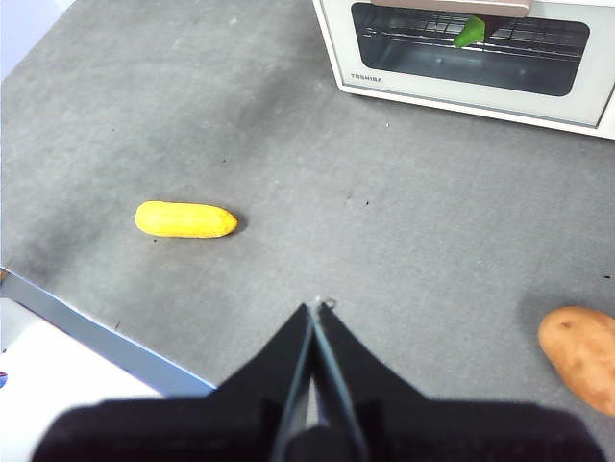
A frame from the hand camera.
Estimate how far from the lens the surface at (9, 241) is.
roughly 62.7 cm

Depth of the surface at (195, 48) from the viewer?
roughly 71.8 cm

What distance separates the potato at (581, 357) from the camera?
roughly 34.0 cm

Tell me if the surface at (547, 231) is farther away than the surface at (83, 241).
no

